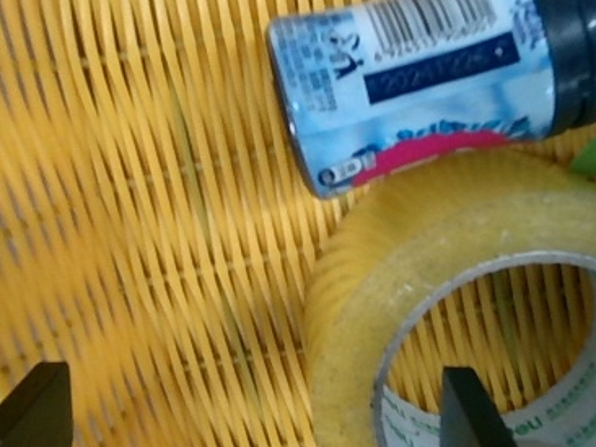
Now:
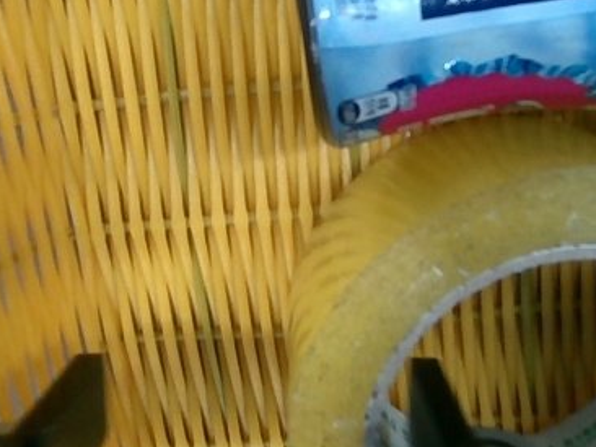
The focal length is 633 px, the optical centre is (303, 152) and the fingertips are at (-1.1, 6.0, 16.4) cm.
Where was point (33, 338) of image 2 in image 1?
[102, 378]
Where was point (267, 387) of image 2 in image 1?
[296, 395]
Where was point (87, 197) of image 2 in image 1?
[130, 258]
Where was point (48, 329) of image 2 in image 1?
[112, 369]
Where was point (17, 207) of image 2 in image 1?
[77, 274]
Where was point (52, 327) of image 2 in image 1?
[115, 367]
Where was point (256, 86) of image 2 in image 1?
[256, 153]
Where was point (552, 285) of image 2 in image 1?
[520, 282]
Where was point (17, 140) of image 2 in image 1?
[72, 221]
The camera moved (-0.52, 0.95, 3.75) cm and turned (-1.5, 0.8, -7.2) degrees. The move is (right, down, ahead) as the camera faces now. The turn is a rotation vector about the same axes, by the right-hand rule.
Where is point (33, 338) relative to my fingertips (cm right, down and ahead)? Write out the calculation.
Same point in image 1: (102, 378)
Lens distortion: small
Corrected for the turn = (102, 378) rotated by (1.5, -0.8, 7.2) degrees = (68, 333)
Disparity in x = 68 − 33 = 35 px
Pixels from centre = 68 − 303 = -235 px
Depth = (focal length × move right − pixels from centre × move ahead) ÷ disparity = (633 × (-0.52) − (-235) × 3.75) ÷ 35 = (-329.16 − (-881.25)) ÷ 35 = 552.09 ÷ 35 = 15.8 cm
Right of the camera = (x − centre x) × depth ÷ focal length = (33 − 303) × 15.8 ÷ 633 = -6.7 cm
Down from the camera = (y − centre y) × depth ÷ focal length = (338 − 152) × 15.8 ÷ 633 = 4.6 cm
From the fingertips = (right, down, depth) − fingertips = (-6.7, 4.6, 15.8) − (-1.1, 6.0, 16.4) = (-5.6, -1.4, -0.6) cm
Is that point where the fingertips would close? no
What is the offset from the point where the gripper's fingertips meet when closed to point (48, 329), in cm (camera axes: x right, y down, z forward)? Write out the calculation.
Same point in image 1: (112, 369)
Lens distortion: small
Corrected for the turn = (112, 369) rotated by (1.5, -0.8, 7.2) degrees = (79, 326)
Disparity in x = 79 − 48 = 31 px
Pixels from centre = 79 − 303 = -224 px
Depth = (focal length × move right − pixels from centre × move ahead) ÷ disparity = (633 × (-0.52) − (-224) × 3.75) ÷ 31 = (-329.16 − (-840)) ÷ 31 = 510.84 ÷ 31 = 16.5 cm
Right of the camera = (x − centre x) × depth ÷ focal length = (48 − 303) × 16.5 ÷ 633 = -6.6 cm
Down from the camera = (y − centre y) × depth ÷ focal length = (329 − 152) × 16.5 ÷ 633 = 4.6 cm
From the fingertips = (right, down, depth) − fingertips = (-6.6, 4.6, 16.5) − (-1.1, 6.0, 16.4) = (-5.5, -1.4, 0.1) cm
Is that point where the fingertips would close? no
